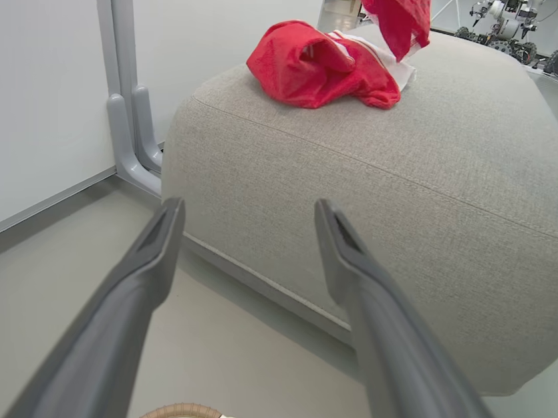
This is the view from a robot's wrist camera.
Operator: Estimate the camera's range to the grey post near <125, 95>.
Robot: 0.635 m
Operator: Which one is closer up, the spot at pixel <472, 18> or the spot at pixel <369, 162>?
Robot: the spot at pixel <369, 162>
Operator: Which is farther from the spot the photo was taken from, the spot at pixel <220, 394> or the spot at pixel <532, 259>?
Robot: the spot at pixel <220, 394>
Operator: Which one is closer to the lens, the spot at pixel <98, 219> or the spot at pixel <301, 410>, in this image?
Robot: the spot at pixel <301, 410>
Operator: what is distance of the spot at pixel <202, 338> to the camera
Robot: 0.515 m
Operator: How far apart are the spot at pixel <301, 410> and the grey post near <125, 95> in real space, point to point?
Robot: 0.648 m
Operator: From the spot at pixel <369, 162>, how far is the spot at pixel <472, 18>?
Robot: 3.632 m
